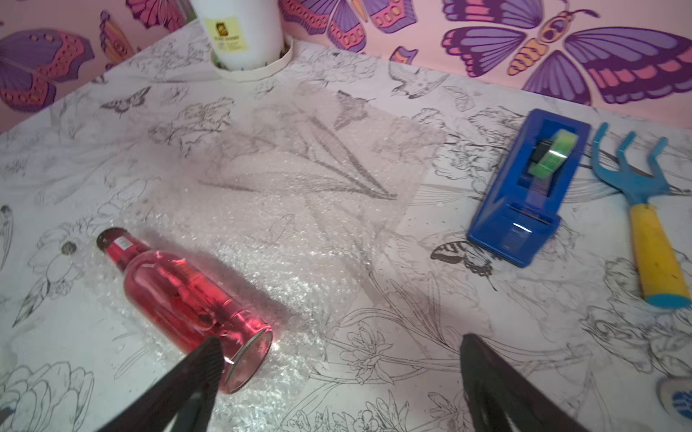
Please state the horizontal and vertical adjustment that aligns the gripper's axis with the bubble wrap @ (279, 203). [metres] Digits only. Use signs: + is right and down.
[-0.080, 0.040]
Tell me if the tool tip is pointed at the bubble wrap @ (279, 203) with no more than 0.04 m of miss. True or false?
False.
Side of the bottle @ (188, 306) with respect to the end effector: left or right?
left
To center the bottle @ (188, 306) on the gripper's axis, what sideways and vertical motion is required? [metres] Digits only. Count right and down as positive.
[-0.129, 0.069]
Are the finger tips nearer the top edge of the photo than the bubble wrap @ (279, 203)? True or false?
False.
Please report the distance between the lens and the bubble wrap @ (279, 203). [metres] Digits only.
0.309
